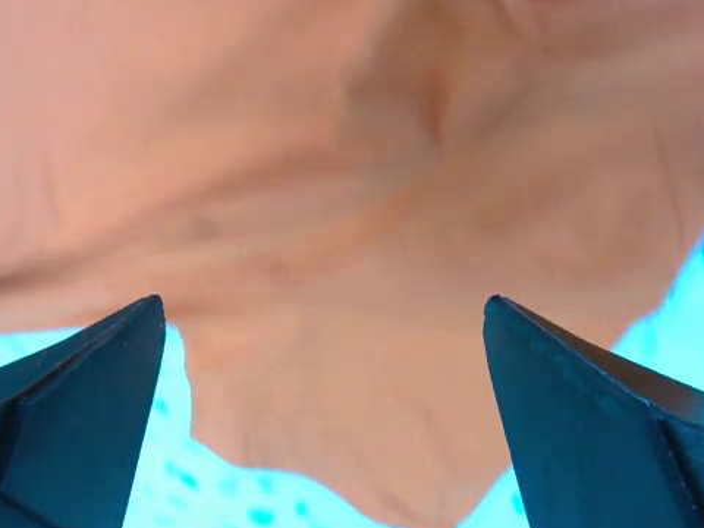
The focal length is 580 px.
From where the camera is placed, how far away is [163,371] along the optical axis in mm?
298

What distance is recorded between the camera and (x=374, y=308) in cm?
24.4

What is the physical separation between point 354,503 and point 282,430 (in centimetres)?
5.9

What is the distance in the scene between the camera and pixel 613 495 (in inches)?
3.37

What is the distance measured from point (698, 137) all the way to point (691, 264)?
0.151 feet

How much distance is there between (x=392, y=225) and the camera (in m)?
0.222

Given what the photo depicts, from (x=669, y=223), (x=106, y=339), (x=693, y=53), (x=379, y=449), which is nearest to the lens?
(x=106, y=339)

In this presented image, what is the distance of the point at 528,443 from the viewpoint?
4.74 inches

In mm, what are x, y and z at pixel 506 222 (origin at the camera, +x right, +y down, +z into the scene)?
(56, -15, 210)

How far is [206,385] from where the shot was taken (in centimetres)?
29.4

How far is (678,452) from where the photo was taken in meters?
0.070

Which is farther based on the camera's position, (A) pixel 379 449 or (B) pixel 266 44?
(A) pixel 379 449

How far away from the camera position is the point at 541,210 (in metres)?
0.205

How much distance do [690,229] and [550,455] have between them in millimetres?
125

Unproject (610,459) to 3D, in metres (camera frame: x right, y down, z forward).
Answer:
(0.038, 0.029, 0.086)

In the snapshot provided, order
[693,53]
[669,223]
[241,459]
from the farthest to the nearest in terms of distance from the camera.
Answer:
[241,459] > [669,223] > [693,53]

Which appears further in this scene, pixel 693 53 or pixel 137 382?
pixel 693 53

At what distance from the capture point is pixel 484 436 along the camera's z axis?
26.5cm

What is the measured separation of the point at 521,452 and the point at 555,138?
11.0 centimetres

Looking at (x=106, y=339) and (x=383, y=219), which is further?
(x=383, y=219)

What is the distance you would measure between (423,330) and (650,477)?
0.168 metres

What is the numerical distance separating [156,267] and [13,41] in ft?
0.359

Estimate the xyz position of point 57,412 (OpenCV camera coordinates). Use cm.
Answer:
(-4.7, 2.4, 9.0)
